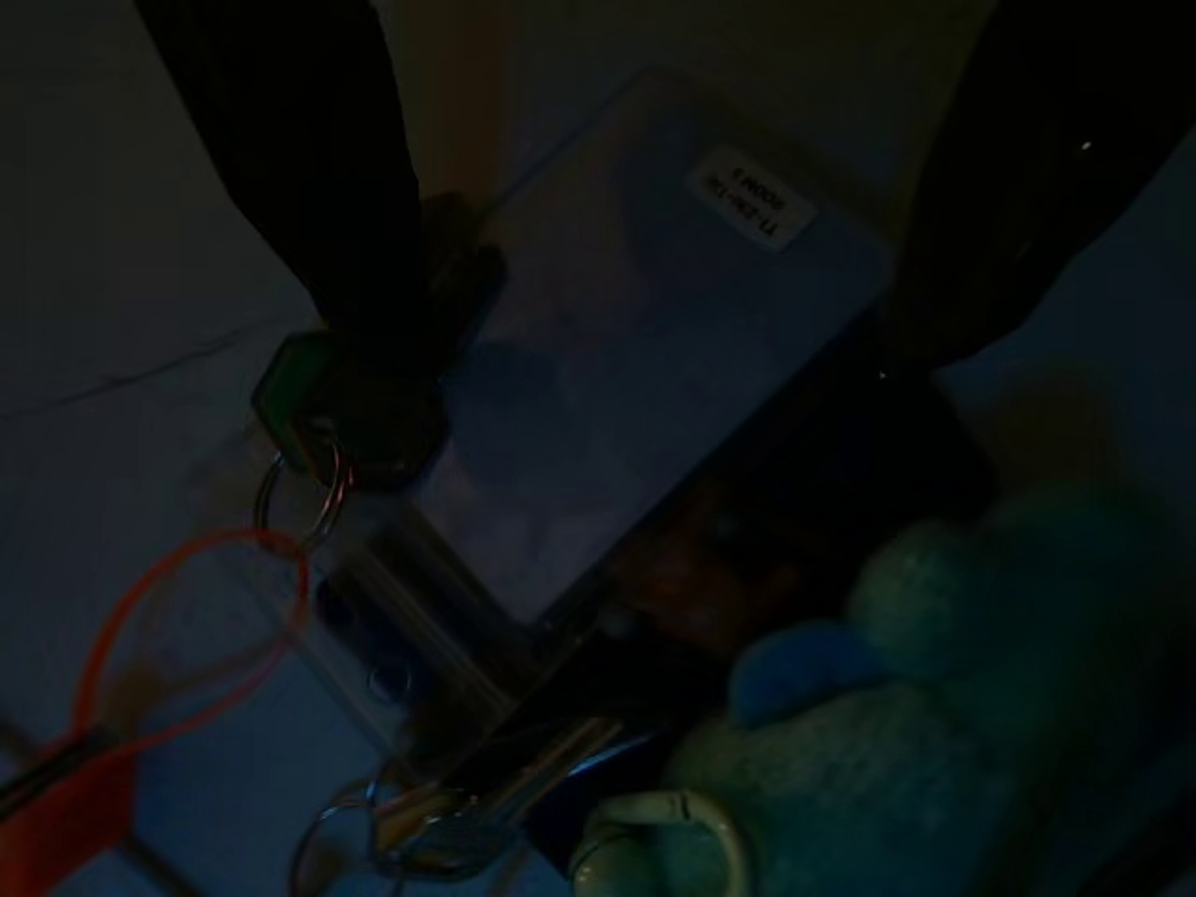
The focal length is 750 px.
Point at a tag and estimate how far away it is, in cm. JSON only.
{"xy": [757, 204], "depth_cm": 11.2}
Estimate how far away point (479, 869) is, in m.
0.10
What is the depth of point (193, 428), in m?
0.12
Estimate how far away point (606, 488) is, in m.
0.10
